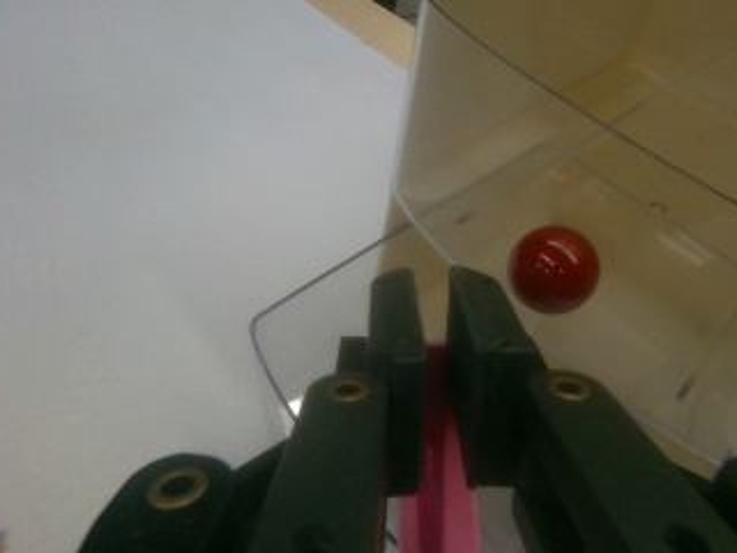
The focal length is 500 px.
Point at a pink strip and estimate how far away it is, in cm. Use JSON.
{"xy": [429, 510], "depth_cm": 8.4}
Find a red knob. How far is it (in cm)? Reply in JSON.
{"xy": [553, 270], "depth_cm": 9.6}
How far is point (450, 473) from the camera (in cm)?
8.6
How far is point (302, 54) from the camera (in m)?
0.40
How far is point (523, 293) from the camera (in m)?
0.10
